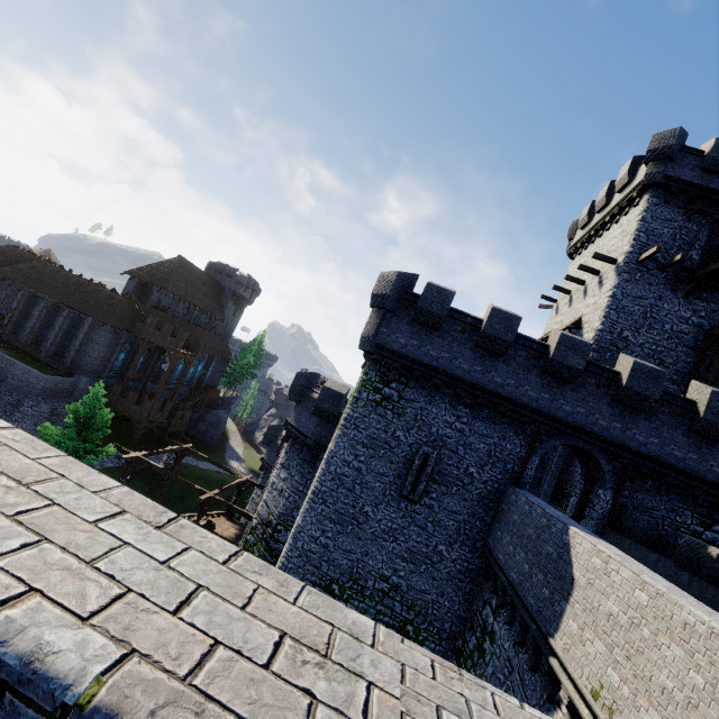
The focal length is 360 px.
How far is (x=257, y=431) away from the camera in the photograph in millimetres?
74438

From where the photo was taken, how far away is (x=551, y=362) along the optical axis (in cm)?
1509

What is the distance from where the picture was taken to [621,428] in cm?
1485

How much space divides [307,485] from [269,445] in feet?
49.6

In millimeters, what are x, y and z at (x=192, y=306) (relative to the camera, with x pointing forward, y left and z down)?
(53156, 24668, -7890)

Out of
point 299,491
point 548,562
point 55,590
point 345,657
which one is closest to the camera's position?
point 55,590

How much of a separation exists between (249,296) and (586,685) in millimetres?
66654

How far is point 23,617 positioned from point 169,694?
0.49 metres

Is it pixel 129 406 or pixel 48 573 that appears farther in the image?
pixel 129 406

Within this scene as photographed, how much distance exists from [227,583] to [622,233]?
28.2 m

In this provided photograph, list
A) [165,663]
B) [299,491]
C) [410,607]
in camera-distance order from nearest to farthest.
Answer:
[165,663]
[410,607]
[299,491]

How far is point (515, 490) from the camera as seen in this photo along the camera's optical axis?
14188 millimetres

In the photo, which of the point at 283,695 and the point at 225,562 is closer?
the point at 283,695

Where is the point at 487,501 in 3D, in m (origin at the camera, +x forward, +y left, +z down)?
(15.48, -5.49, 6.12)

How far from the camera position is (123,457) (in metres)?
23.6

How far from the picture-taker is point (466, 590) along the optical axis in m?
15.1

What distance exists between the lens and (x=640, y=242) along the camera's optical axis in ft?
68.0

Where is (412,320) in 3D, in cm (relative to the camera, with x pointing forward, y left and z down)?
(1628, -242, -176)

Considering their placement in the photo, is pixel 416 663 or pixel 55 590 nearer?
pixel 55 590

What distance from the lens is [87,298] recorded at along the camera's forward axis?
38.5m

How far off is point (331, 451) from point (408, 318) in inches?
277

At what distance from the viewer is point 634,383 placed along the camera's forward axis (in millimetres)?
14547

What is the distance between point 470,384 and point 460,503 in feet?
17.0
